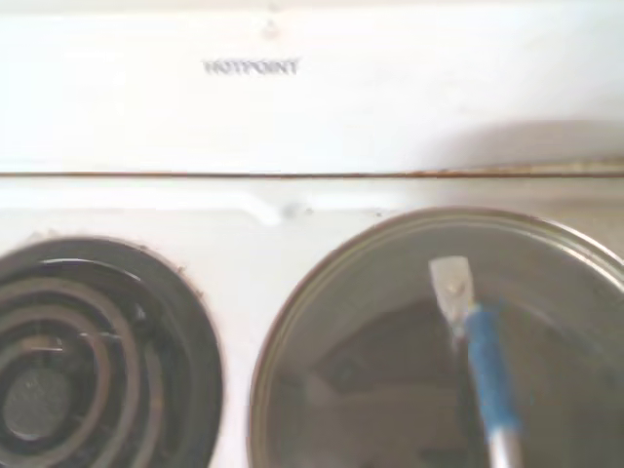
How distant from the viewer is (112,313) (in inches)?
13.29

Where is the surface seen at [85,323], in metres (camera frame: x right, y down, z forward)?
(-0.134, 0.049, 0.336)

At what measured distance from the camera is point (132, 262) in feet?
1.149

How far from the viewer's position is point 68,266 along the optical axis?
0.355 metres

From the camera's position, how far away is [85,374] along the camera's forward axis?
32.9 centimetres

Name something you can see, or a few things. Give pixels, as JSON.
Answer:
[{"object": "round glass lid", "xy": [439, 340]}, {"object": "upright knob", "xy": [456, 288]}]

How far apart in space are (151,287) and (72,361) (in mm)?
58

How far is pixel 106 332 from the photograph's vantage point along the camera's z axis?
1.098 ft

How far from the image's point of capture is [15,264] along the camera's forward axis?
361 millimetres

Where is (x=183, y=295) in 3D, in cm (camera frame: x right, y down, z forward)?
(-8.0, 3.4, 34.4)

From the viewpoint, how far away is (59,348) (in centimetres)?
33.4

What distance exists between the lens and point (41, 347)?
13.18 inches
